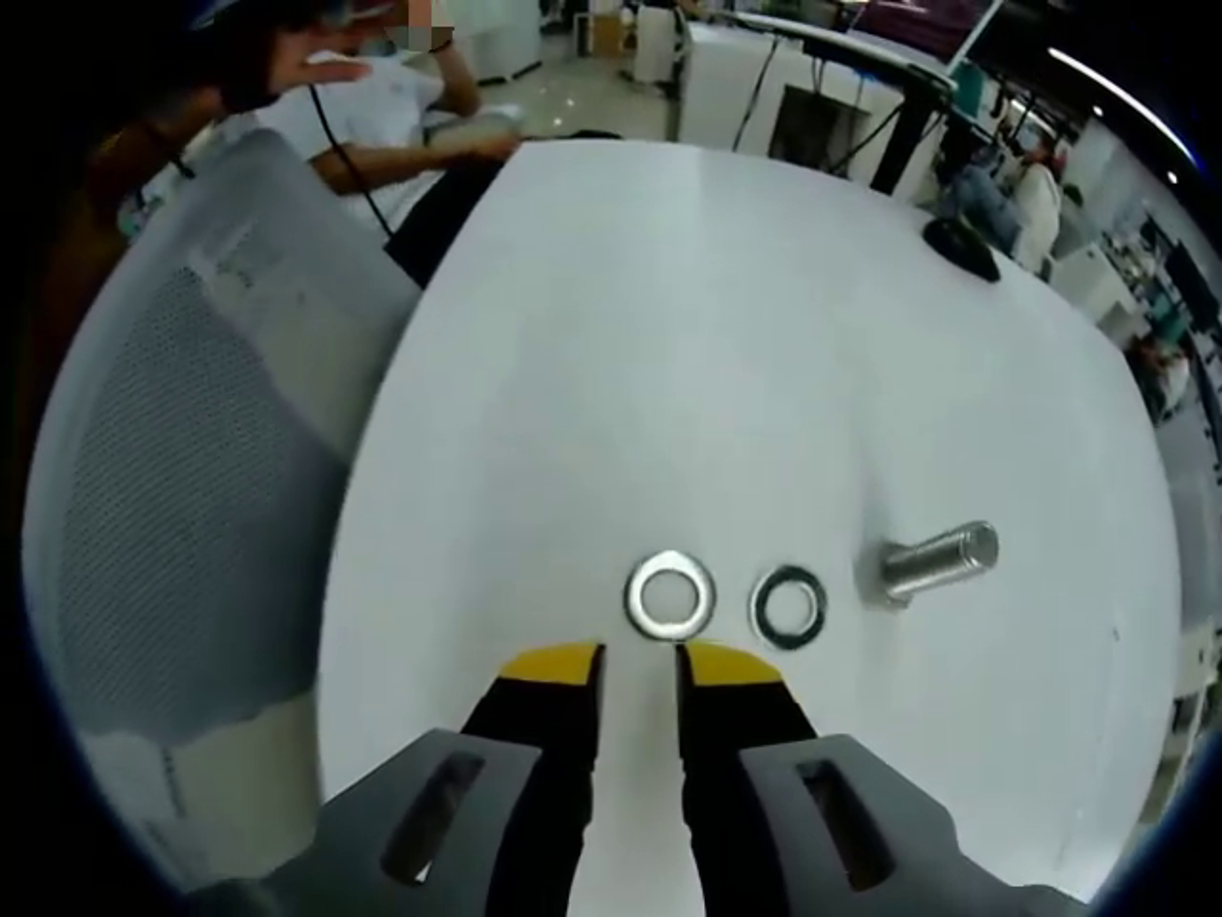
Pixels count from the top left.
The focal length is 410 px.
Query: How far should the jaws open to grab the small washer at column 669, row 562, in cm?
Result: Around 3.5 cm across.
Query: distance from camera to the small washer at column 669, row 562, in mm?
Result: 154 mm.
